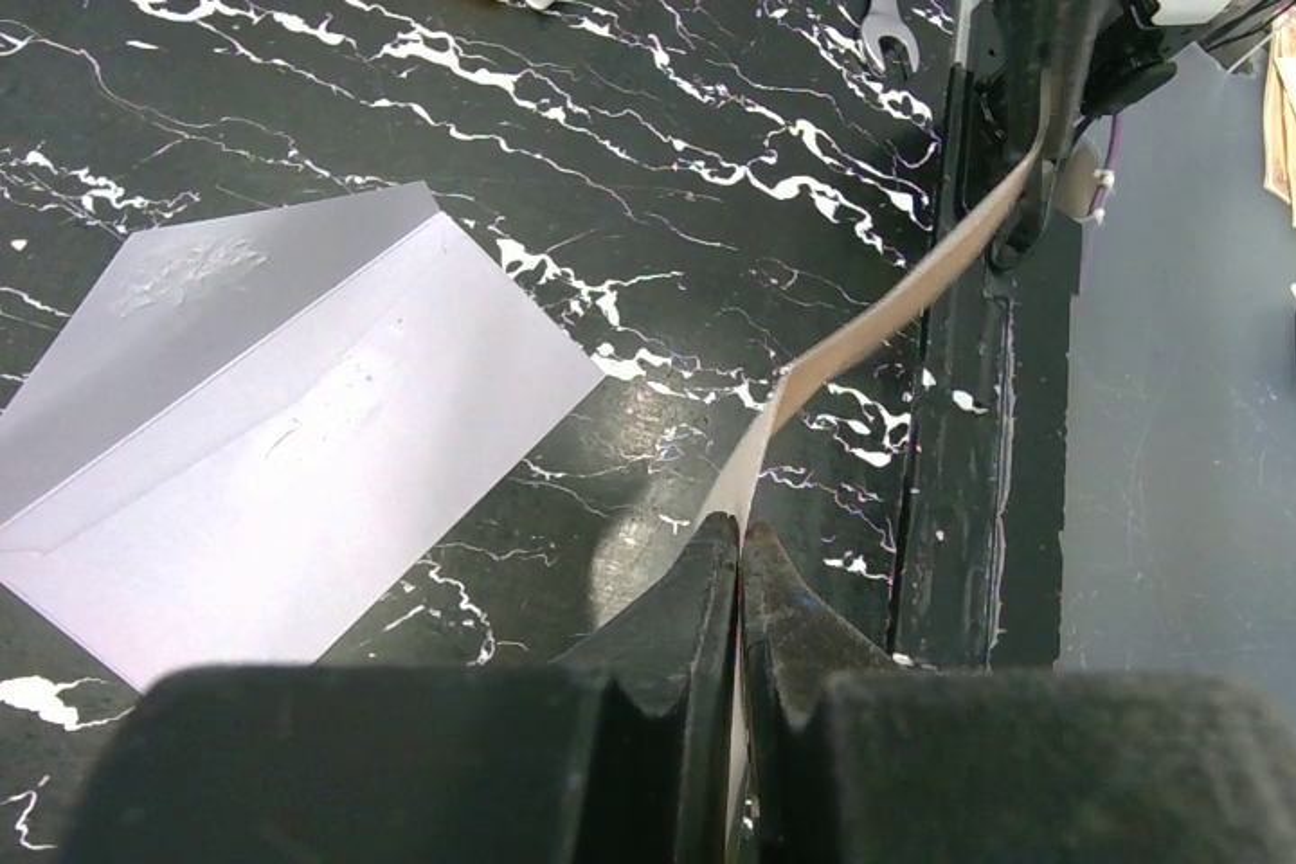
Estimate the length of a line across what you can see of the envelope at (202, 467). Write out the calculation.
Real size ≈ 22.0 cm
Opposite edges: (49, 618), (453, 223)
Size in the image = √((453 − 49)² + (618 − 223)²) = 565 px
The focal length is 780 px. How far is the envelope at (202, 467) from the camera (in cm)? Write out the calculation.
Depth = focal length × real size / size in the image = 780 × 22.0 / 565 = 30.4 cm
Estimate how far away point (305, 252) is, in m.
0.338
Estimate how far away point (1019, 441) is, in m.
0.503
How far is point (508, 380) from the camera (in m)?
0.365
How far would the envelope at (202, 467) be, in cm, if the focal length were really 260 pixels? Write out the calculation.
Depth = focal length × real size / size in the image = 260 × 22.0 / 565 = 10.1 cm
